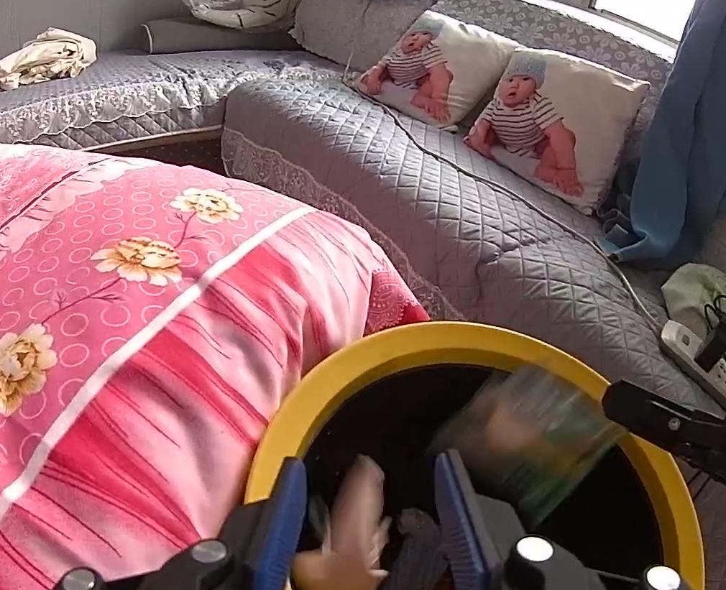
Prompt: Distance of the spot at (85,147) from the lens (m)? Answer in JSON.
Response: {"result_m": 1.026}

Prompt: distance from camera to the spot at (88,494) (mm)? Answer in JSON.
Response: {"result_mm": 126}

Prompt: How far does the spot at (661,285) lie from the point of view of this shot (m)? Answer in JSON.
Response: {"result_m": 0.688}

